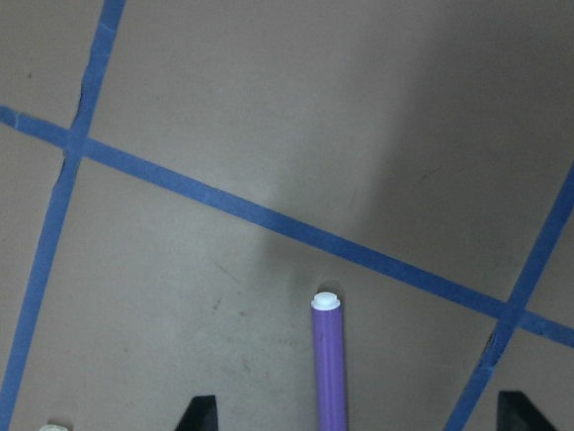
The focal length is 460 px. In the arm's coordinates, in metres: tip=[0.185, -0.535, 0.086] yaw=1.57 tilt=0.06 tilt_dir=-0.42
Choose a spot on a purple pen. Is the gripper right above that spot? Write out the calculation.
Purple pen: pixel (326, 303)
Where the gripper would land: (346, 319)
Gap right in the picture ≈ -0.011 m
Gap up in the picture ≈ 0.012 m
Picture right, in the arm's axes = (cos(yaw), sin(yaw)) = (cos(1.57), sin(1.57)) = (0.001, 1.000)
Picture up, in the arm's axes = (-sin(yaw), cos(yaw)) = (-1.000, 0.001)
Move = gap right * picture right + gap up * picture up = -0.011 * (0.001, 1.000) + 0.012 * (-1.000, 0.001) = (-0.012, -0.011) m
New position = tip + move = (0.185, -0.535) + (-0.012, -0.011) = (0.173, -0.546) m
Length of the move = sqrt((-0.012)^2 + (-0.011)^2) = 0.016 m
Lined up (within 0.02 m)? 0.016 < 0.02, so yes
